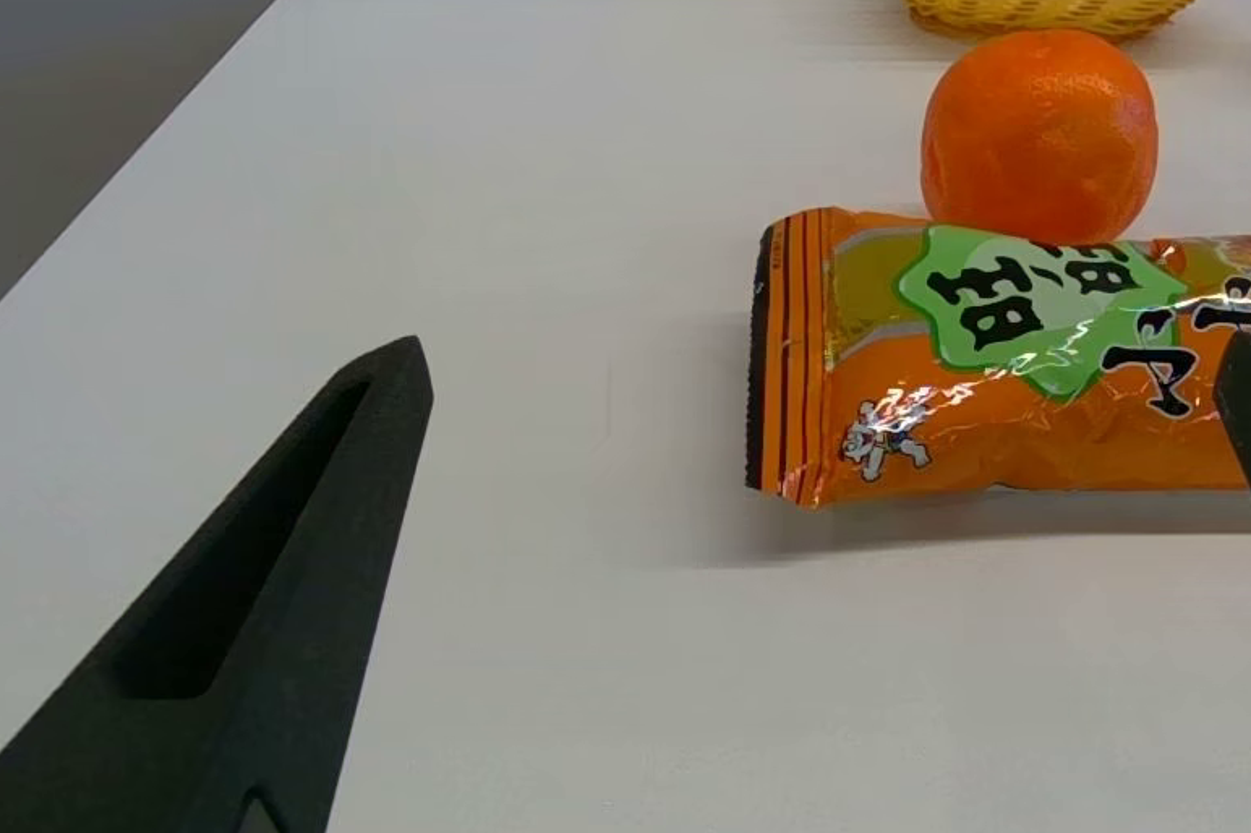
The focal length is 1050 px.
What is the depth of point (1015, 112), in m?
0.314
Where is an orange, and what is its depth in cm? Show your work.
Pixel: (1042, 135)
Endpoints: (922, 136), (1157, 136)
Span in the image = 1157 - 922 = 235 px
Real span ≈ 7.2 cm
Distance from the camera = focal length · real span / span in the image = 1050 · 7.2 / 235 = 32.2 cm
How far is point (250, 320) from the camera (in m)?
0.341
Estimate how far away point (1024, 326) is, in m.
0.262
